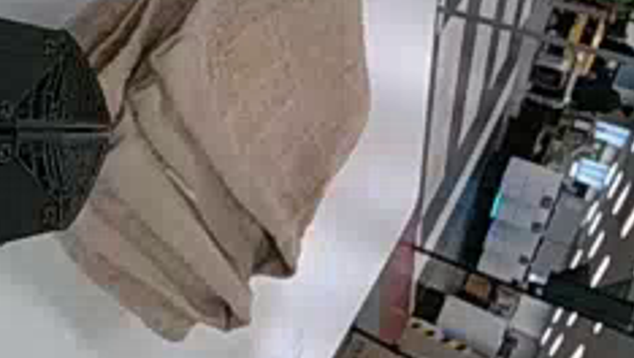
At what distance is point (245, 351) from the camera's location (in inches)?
21.19

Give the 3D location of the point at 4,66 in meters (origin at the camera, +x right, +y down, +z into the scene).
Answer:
(-0.092, -0.033, 0.168)

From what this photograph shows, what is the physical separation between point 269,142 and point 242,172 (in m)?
0.040

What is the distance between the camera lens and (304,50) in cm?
34.5

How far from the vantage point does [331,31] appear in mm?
356

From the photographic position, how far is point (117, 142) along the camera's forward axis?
0.251m

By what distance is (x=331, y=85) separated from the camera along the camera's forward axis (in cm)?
38.8

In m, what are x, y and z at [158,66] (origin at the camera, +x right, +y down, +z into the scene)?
(-0.067, -0.048, 0.243)

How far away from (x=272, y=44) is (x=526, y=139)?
28.616 ft

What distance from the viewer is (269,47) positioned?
316 millimetres

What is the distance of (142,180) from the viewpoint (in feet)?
0.905

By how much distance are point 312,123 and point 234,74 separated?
0.098 metres

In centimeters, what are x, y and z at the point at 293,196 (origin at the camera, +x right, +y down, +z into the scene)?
(-1.6, 1.2, 41.1)

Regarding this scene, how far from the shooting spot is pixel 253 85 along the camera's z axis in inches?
12.63

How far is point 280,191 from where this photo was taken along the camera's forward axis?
0.393 m

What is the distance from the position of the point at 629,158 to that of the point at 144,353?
946.0 centimetres
